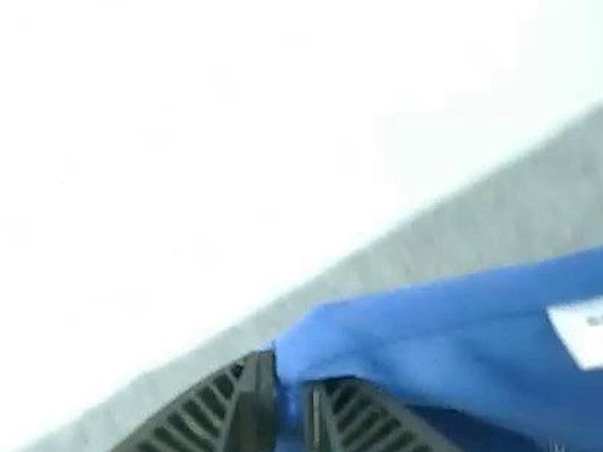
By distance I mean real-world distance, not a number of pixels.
**dist the spot at <39, 177> to the spot at <349, 169>?**
213 millimetres or so.

**dist the spot at <217, 179> to the spot at <191, 118>?**
49 millimetres or so.

**dist the spot at <175, 437> to the spot at <132, 58>?**
340 millimetres or so.

**Depth check: which is nearer the camera, the spot at <175, 437> or the spot at <349, 169>?**
The spot at <175, 437> sits closer.

**How far does the camera sit from the spot at <132, 58>?**
About 405 millimetres from the camera.

**Please report the distance between the lens and the spot at <229, 99>.**
Somewhere near 438 millimetres.

**Could you estimate how far the spot at <217, 179> is from the camera?**
Its depth is about 465 millimetres.

**Depth reading at the spot at <39, 177>?**
I'd say 423 millimetres.

